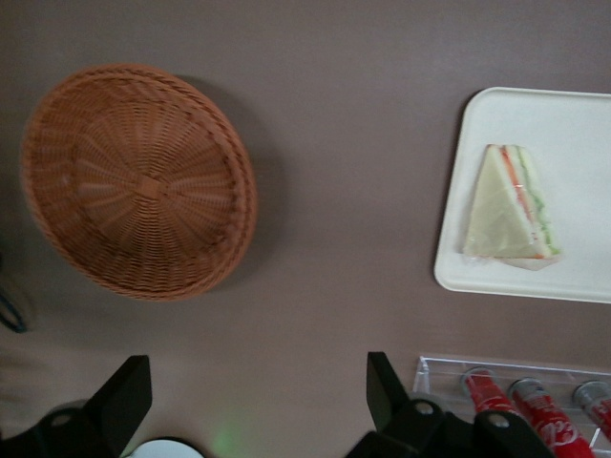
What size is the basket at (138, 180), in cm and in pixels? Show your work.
Physical span: about 28.7 cm
Opposite edges: (59, 85), (221, 278)
Span in pixels = sqrt((221 - 59)^2 + (278 - 85)^2) = 252 px
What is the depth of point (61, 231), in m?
0.484
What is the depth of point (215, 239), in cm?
50.0
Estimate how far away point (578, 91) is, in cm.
43.0
